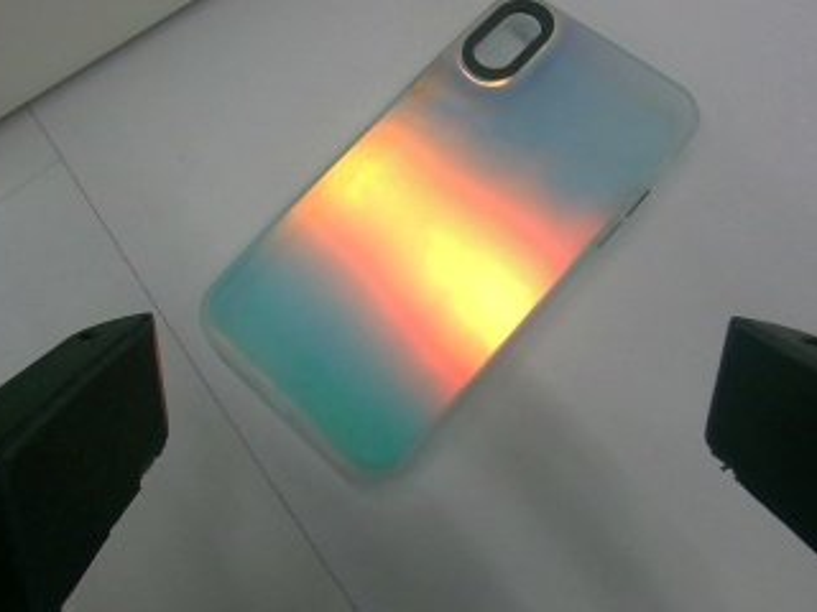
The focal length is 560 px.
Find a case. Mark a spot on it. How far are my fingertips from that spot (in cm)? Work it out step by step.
Where the fingertips would meet: at (426, 337), depth ~ 11.2 cm
Case: at (455, 235), depth ~ 16.5 cm
Ahead = object depth - fingertip depth = 16.5 - 11.2 = 5.3 cm
Right of the fingertips ~ 1.3 cm
Down from the fingertips ~ -2.7 cm
Straight-line distance = sqrt(ahead**2 + right**2 + down**2) = sqrt(5.3**2 + 1.3**2 + (-2.7)**2) = 6.1 cm
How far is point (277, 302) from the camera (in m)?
0.164
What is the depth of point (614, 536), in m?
0.143
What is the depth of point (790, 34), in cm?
17.4
